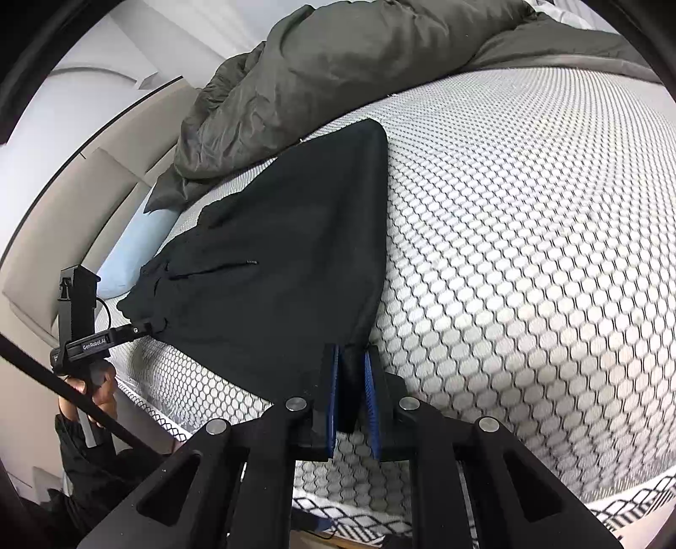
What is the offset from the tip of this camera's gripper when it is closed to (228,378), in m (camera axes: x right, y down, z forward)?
(-0.102, 0.034, 0.061)

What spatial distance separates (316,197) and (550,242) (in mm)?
205

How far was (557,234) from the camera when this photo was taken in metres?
0.126

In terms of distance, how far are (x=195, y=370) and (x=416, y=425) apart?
22.8cm

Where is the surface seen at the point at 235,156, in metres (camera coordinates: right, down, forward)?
(-0.314, -0.373, 0.595)

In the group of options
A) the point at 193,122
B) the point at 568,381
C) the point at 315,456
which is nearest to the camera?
the point at 315,456

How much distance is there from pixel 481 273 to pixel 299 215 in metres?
0.172

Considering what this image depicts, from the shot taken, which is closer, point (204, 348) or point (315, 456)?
point (315, 456)

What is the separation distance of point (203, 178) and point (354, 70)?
579mm

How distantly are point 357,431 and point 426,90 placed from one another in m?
0.528

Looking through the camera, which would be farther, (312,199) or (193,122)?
(193,122)

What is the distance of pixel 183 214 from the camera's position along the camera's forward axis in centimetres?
78.6

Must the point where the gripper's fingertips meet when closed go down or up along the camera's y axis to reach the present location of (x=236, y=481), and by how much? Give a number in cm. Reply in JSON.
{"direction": "down", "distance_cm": 1.9}

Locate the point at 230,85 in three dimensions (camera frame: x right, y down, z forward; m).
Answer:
(-0.434, -0.744, 0.641)

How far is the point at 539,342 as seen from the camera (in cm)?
10.6

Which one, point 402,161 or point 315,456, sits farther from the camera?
point 402,161

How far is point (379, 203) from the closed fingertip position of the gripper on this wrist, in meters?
0.134

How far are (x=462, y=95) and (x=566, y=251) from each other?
33.3 cm

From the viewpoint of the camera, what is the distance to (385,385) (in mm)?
92

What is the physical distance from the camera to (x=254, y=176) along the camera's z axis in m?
0.554

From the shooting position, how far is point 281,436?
0.066m

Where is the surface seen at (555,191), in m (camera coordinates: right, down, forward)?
(0.152, -0.075, 0.140)

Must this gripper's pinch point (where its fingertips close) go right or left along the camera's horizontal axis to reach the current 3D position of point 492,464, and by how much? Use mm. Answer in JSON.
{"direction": "right", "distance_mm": 37}

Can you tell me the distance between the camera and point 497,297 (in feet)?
0.430

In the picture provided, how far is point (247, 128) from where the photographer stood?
545 mm

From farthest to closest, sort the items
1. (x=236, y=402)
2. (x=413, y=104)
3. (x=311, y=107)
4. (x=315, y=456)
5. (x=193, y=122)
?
(x=193, y=122), (x=311, y=107), (x=413, y=104), (x=236, y=402), (x=315, y=456)

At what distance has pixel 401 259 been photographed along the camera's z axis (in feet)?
0.590
